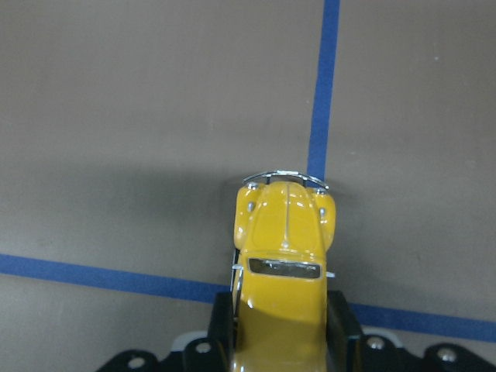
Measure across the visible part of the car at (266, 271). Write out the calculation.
Real size ≈ 3.9 cm
Edge pixels: (232, 270), (325, 275)
Apparent size = √((325 - 232)² + (275 - 270)²) = 93 px
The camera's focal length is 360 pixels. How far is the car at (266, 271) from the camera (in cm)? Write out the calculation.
Depth = focal length · real size / apparent size = 360 · 3.9 / 93 = 15.1 cm
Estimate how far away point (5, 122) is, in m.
0.22
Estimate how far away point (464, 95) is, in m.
0.22
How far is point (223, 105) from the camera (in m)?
0.22
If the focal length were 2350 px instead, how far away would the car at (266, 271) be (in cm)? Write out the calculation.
Depth = focal length · real size / apparent size = 2350 · 3.9 / 93 = 98.5 cm
